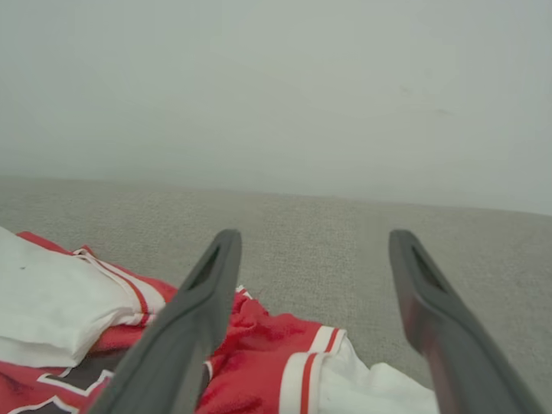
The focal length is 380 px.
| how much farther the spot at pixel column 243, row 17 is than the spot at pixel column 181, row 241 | 15.2 cm |
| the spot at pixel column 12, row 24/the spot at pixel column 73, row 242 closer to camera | The spot at pixel column 73, row 242 |
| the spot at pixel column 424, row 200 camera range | 58.0 cm |
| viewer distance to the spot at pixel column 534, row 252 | 33.8 cm |
